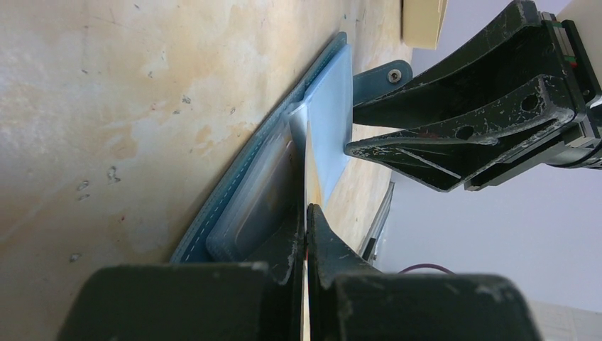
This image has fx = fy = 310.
The picture puts the spot at column 177, row 172 at a depth of 89 millimetres.
The picture puts the spot at column 319, row 241 at a depth of 95 millimetres.
The picture puts the spot at column 420, row 61 at a depth of 602 millimetres.
The picture puts the spot at column 453, row 239 at a depth of 714 millimetres.
The picture puts the spot at column 419, row 135 at a depth of 184 millimetres.
The picture puts the spot at column 364, row 197 at a depth of 398 millimetres.
The distance from the camera to the spot at column 209, row 150 is 100 millimetres.
